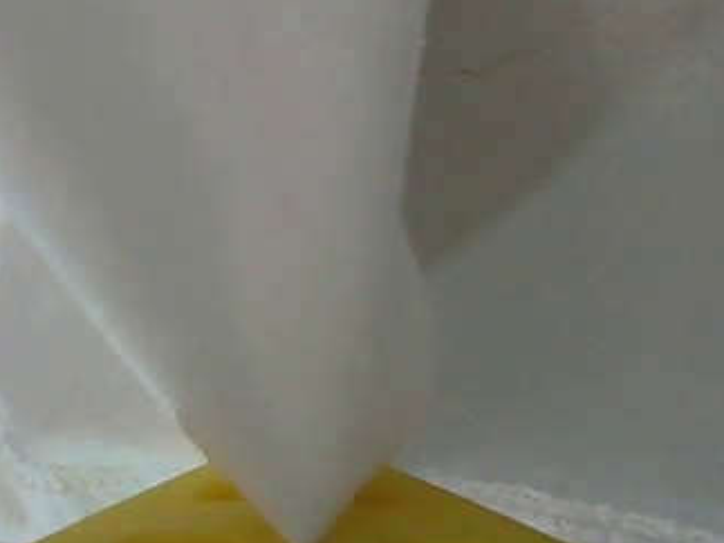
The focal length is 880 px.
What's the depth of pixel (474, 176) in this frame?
15.4 cm
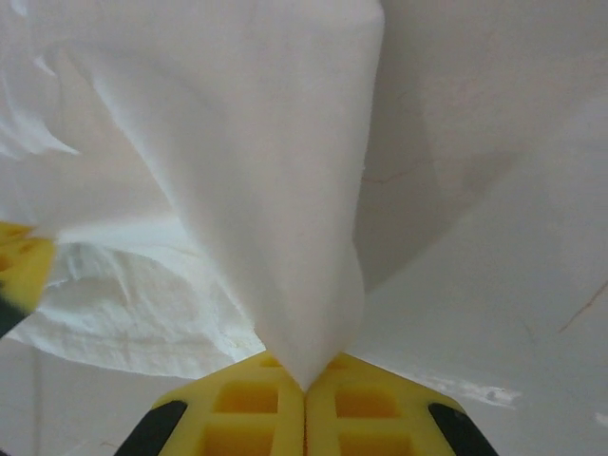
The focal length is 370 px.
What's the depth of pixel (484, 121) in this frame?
13.7 cm
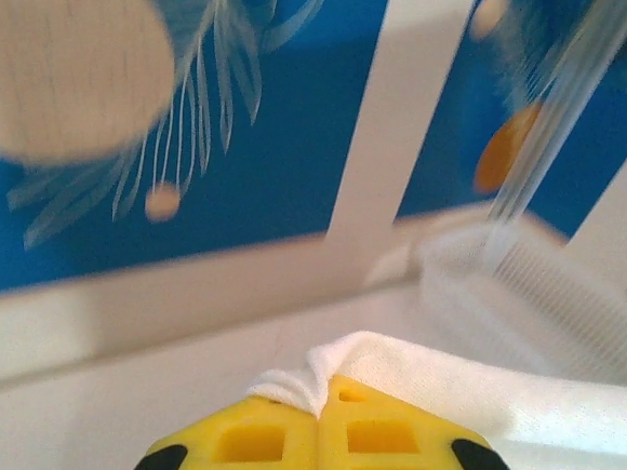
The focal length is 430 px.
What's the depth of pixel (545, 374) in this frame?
51.3 cm
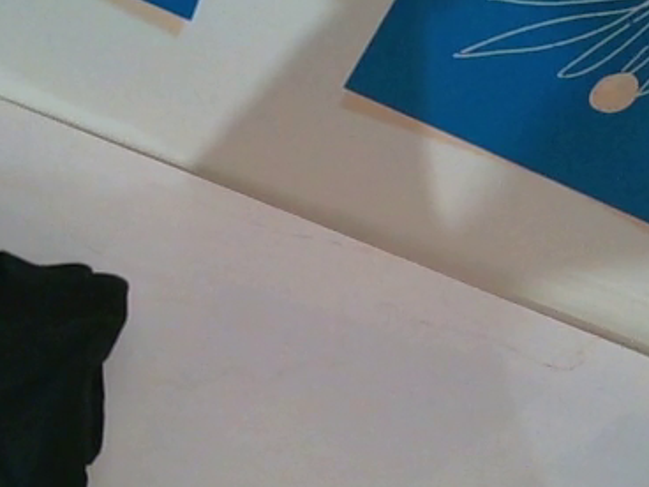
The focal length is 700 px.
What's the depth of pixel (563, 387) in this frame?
63.9 cm
